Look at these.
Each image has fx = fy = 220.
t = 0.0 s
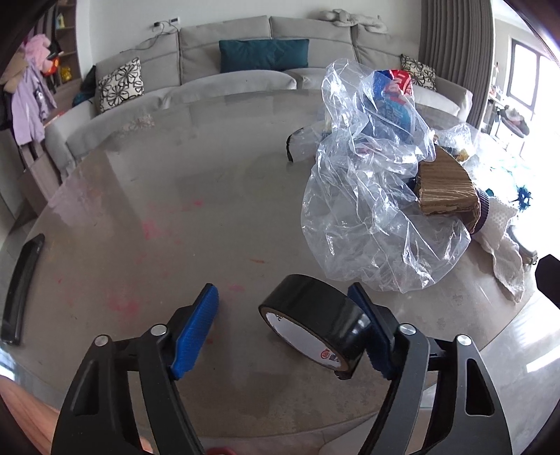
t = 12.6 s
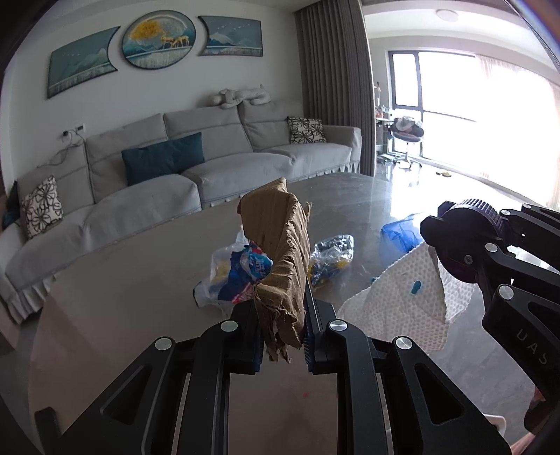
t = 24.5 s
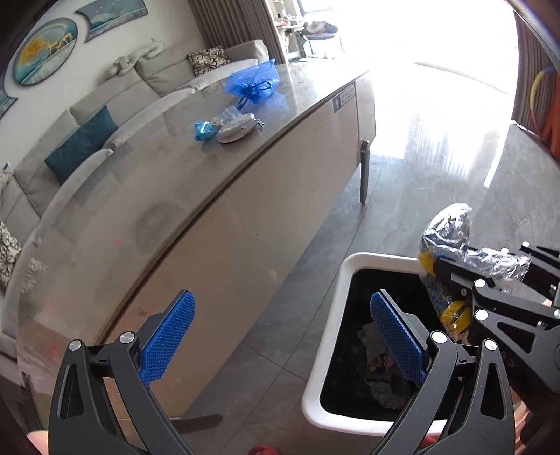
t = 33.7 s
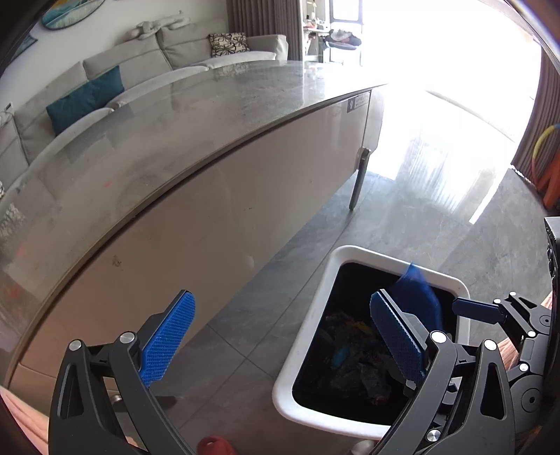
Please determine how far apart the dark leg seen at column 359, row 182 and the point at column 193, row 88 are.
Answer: Around 19.3 inches
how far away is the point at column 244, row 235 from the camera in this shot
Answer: Around 9.6 inches
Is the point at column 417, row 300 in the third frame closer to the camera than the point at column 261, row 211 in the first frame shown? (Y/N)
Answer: N
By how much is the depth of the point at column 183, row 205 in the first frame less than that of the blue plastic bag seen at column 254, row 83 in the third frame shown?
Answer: 4.7 inches
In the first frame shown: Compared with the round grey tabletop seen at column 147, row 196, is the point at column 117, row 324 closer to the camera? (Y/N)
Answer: Y
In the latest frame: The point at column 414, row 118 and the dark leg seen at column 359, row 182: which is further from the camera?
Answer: The point at column 414, row 118
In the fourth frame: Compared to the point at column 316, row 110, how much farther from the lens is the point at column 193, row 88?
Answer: Around 5.0 inches
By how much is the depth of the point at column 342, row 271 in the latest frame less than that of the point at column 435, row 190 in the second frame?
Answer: 67.0 inches
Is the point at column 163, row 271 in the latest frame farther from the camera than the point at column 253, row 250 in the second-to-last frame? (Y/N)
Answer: N
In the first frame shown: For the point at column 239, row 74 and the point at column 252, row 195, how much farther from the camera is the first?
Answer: Around 32.0 inches
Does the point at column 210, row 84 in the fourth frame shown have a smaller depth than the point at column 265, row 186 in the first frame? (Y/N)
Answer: N
